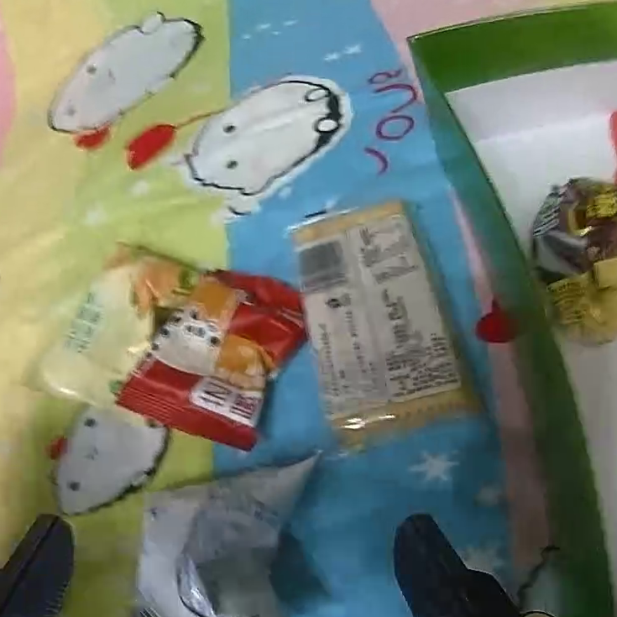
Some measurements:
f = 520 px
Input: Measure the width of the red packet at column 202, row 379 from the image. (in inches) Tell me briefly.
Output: It's about 2.0 inches across.
